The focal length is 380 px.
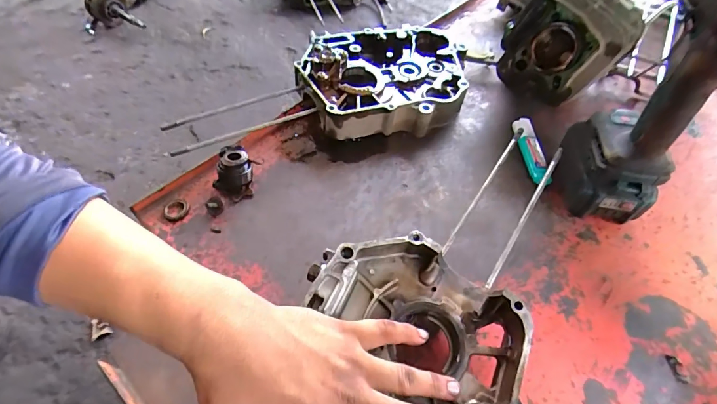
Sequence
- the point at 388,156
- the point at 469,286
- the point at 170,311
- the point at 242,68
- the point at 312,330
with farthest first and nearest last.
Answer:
the point at 242,68
the point at 388,156
the point at 469,286
the point at 312,330
the point at 170,311

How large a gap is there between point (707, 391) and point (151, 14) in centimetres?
130.1

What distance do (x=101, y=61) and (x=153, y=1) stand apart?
0.276 metres

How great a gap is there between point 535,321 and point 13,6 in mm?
1425

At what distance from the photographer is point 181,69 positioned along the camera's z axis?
872 mm

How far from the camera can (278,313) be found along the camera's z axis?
9.85 inches

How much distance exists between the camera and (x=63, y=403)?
452mm

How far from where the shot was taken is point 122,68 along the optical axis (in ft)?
2.808

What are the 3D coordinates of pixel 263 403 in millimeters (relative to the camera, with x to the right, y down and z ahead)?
(-54, 113, 215)

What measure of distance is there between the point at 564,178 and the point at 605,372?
203 millimetres

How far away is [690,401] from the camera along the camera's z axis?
317 millimetres

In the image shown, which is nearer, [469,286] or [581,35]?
[469,286]

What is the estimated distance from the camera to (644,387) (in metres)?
0.322

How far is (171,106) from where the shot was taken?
0.790 m

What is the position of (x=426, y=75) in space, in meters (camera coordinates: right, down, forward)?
(0.094, -0.174, 0.524)

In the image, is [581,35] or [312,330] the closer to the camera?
[312,330]

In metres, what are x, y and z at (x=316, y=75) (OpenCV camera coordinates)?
(-0.053, -0.160, 0.485)

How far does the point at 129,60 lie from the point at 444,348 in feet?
3.092

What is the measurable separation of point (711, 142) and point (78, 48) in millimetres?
1262

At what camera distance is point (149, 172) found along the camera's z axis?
0.700m

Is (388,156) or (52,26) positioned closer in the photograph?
(388,156)

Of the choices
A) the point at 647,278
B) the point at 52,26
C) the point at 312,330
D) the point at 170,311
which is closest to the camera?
the point at 170,311

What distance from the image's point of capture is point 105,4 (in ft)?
3.073
